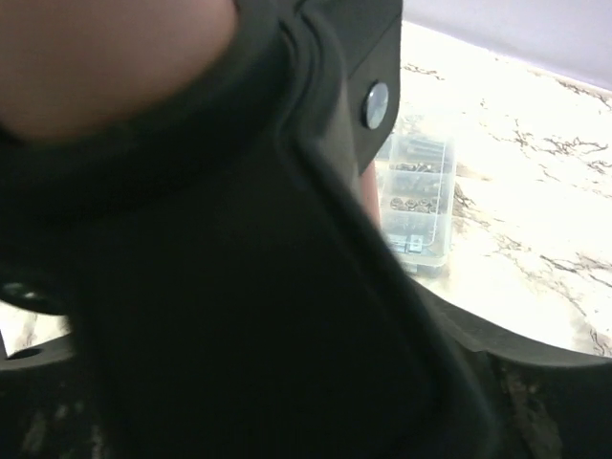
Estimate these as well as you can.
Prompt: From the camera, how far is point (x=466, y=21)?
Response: approximately 53.4 centimetres

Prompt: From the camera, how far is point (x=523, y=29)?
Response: approximately 48.0 centimetres

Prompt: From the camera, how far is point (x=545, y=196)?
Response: approximately 38.2 centimetres

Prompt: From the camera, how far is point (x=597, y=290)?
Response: approximately 32.2 centimetres

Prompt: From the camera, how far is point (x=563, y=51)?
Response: approximately 46.1 centimetres

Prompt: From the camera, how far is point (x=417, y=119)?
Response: approximately 48.0 centimetres

